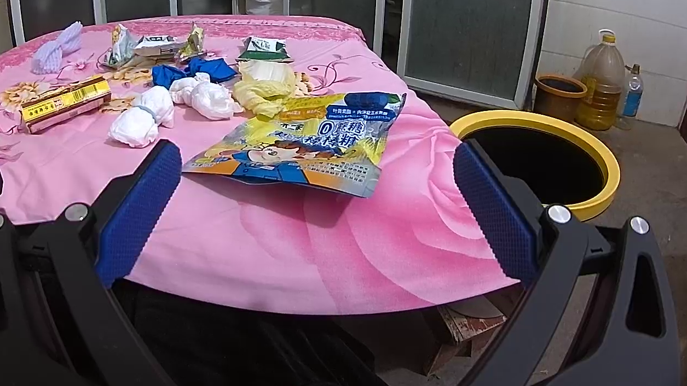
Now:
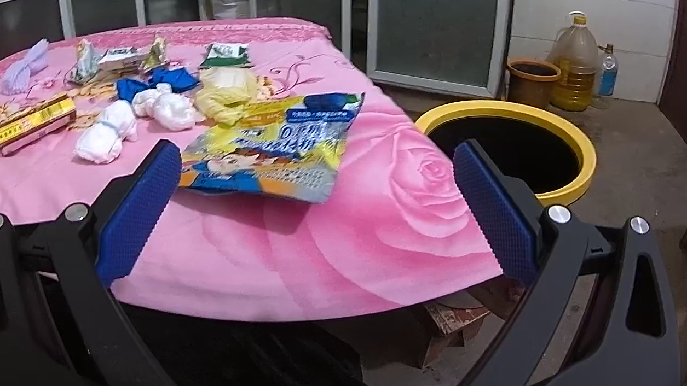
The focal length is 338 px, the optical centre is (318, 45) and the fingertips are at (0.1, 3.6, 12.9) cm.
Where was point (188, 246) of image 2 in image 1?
[225, 235]
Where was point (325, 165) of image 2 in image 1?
[369, 161]
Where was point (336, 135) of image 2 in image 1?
[376, 133]
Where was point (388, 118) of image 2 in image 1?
[425, 121]
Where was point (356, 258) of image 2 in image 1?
[393, 256]
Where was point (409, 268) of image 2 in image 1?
[443, 267]
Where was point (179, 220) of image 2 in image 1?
[217, 208]
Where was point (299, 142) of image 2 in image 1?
[339, 138]
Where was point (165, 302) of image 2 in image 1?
[198, 290]
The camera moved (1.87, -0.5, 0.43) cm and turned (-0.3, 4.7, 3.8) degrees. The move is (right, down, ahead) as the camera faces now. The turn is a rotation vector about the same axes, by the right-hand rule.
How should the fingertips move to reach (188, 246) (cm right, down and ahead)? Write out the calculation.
Same point in image 1: (225, 235)
Lens distortion: too large to triangulate
Estimated depth ≈ 19.0 cm
Right of the camera ≈ -9.0 cm
Down from the camera ≈ 13.9 cm
Offset = (right, down, depth) − fingertips = (-9.0, 13.9, 19.0) − (0.1, 3.6, 12.9) = (-9.1, 10.3, 6.1) cm
Between the fingers? no
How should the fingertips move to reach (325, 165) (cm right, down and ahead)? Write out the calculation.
Same point in image 1: (369, 161)
Lens distortion: too large to triangulate
Estimated depth ≈ 23.7 cm
Right of the camera ≈ 0.5 cm
Down from the camera ≈ 8.8 cm
Offset = (right, down, depth) − fingertips = (0.5, 8.8, 23.7) − (0.1, 3.6, 12.9) = (0.4, 5.2, 10.8) cm
Between the fingers? no
